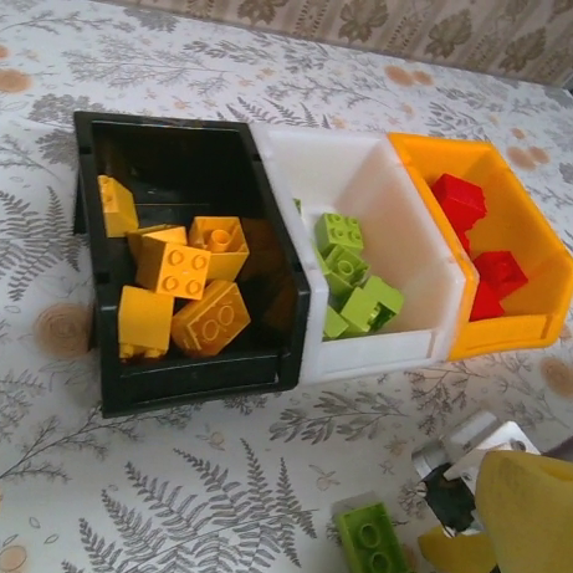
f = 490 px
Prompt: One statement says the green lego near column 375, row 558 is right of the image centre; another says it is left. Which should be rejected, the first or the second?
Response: the second

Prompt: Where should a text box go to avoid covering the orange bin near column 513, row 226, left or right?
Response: left

